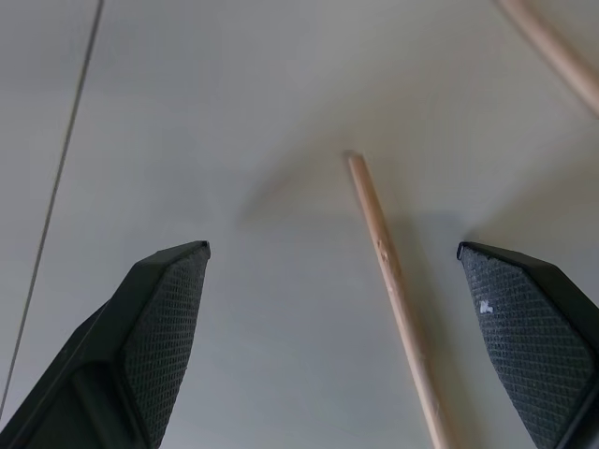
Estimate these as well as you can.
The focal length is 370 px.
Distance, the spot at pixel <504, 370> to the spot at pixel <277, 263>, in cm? I'd say 6.2 cm.
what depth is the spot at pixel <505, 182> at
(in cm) Depth: 9.8 cm.
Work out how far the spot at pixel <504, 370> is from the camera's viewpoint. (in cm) Close to 8.1 cm.
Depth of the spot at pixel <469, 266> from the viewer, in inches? Approximately 3.8 in.
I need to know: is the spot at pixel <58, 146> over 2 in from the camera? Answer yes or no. yes
